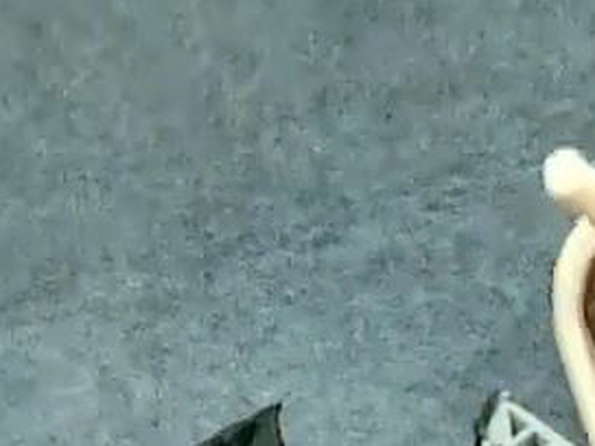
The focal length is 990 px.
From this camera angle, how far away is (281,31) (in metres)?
0.29

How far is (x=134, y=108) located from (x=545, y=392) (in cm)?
14.6

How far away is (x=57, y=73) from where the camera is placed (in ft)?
1.00

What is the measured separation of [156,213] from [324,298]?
0.187ft

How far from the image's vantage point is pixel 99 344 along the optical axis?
29.6 centimetres

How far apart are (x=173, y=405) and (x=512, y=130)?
126 mm

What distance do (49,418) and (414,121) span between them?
140 mm

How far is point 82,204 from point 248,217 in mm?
52

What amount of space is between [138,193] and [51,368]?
59 millimetres

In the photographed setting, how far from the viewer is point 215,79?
0.30m

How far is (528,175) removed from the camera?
0.909 feet

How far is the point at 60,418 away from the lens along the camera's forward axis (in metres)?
0.30

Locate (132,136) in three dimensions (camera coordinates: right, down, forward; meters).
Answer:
(-0.050, -0.026, 0.300)

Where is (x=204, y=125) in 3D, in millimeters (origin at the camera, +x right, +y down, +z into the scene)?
(-28, -29, 296)

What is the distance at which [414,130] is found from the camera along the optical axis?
0.28m

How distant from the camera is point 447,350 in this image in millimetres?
276

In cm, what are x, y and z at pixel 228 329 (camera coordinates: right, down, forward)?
(-2.0, 3.1, 28.8)

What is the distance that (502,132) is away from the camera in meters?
0.28
